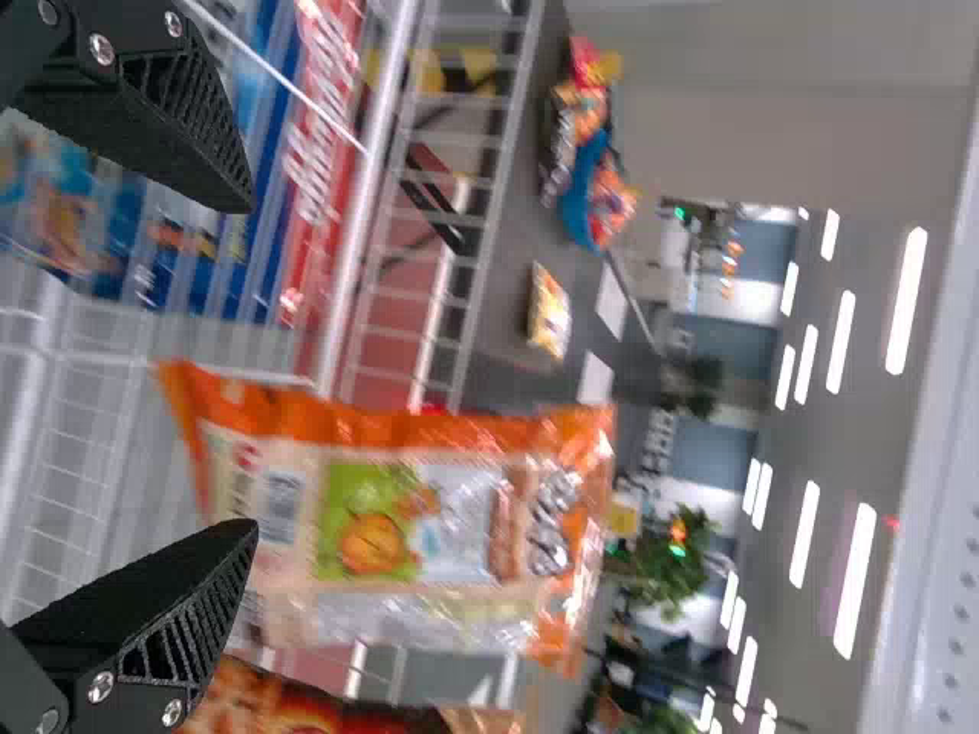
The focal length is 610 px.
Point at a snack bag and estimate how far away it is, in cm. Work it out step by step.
Position in the image: (426, 531)
Opposite edges: (200, 500), (600, 544)
Apparent size = sqrt((600 - 200)**2 + (544 - 500)**2) = 402 px
Physical size ~ 20.5 cm
Depth = focal length * physical size / apparent size = 610 * 20.5 / 402 = 31.1 cm
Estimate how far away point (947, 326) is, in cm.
29.2
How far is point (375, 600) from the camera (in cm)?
29.7
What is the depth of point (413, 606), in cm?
30.1
